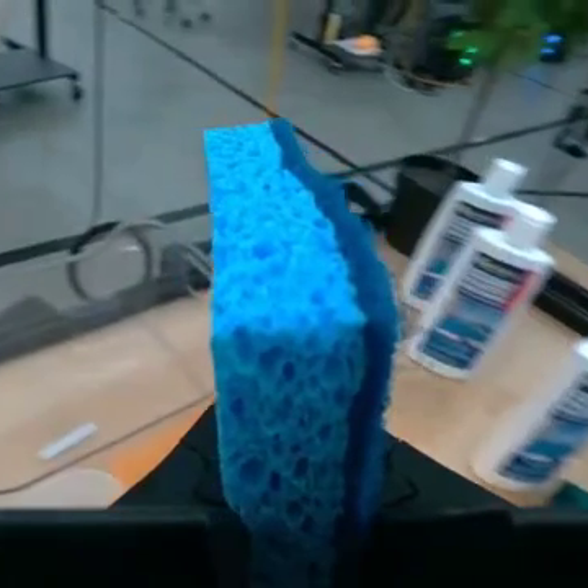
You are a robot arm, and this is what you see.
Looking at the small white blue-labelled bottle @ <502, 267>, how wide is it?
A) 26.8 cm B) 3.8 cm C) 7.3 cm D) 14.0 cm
C)

